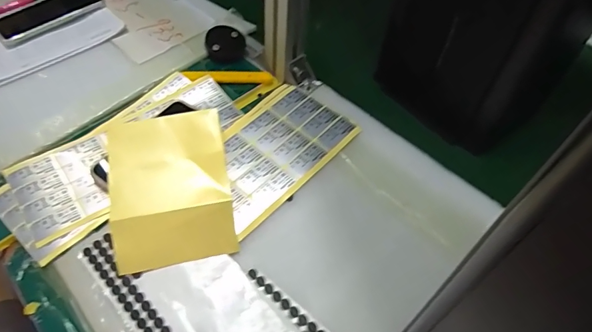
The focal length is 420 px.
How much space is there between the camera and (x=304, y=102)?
557 millimetres

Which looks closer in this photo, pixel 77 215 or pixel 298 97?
pixel 77 215

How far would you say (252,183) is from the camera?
1.590 feet

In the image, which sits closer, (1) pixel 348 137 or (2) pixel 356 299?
(2) pixel 356 299

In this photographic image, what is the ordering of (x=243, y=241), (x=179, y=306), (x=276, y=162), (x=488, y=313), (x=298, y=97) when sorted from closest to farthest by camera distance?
1. (x=488, y=313)
2. (x=179, y=306)
3. (x=243, y=241)
4. (x=276, y=162)
5. (x=298, y=97)

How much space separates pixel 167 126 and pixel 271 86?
0.182m

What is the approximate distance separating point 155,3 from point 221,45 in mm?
171

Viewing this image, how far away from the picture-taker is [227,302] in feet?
1.330

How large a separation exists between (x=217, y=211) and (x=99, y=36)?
0.380m

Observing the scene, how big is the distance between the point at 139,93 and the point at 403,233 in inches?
15.08

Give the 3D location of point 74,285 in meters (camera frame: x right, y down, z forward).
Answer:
(-0.218, 0.117, 0.411)

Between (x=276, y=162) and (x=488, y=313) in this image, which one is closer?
(x=488, y=313)

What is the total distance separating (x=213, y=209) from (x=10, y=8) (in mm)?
535

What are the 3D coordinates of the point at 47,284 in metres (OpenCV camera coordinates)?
(-0.247, 0.118, 0.413)

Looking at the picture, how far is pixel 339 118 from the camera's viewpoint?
54.4 cm

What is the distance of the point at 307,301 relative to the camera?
41.8 cm

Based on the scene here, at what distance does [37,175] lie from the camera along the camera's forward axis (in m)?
0.477

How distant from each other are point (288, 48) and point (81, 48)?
0.309 m

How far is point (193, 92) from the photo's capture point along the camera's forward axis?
0.565 m

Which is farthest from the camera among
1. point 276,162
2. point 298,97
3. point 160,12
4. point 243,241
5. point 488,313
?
point 160,12

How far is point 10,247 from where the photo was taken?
43.8cm

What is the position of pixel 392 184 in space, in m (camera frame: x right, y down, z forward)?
(0.111, 0.021, 0.493)

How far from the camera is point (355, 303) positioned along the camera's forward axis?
42.0cm
